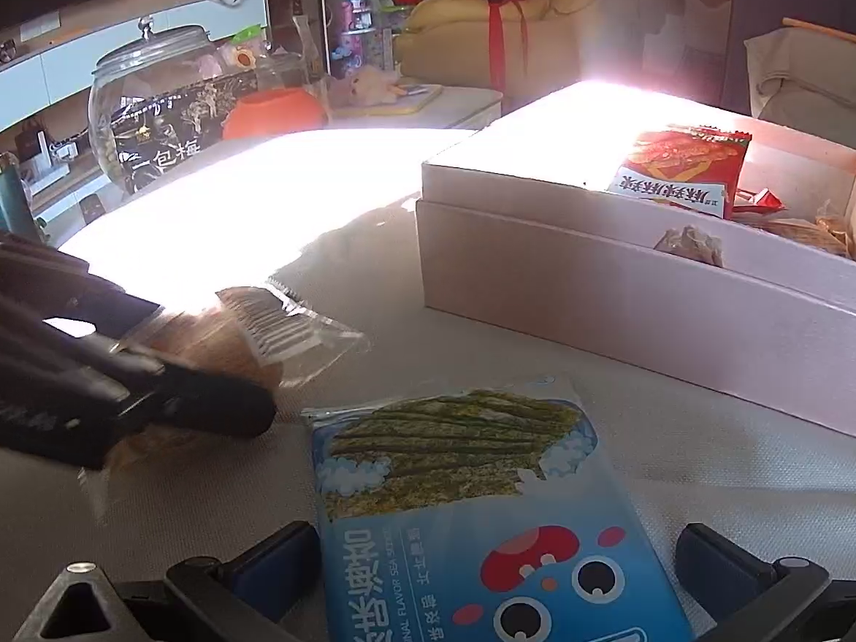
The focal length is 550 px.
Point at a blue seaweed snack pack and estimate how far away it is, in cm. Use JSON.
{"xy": [483, 520], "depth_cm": 14.6}
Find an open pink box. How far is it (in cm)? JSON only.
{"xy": [670, 302], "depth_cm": 18.6}
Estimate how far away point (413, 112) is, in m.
0.957
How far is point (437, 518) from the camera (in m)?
0.145
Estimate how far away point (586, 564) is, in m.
0.137
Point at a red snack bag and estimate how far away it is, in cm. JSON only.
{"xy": [686, 169], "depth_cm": 23.0}
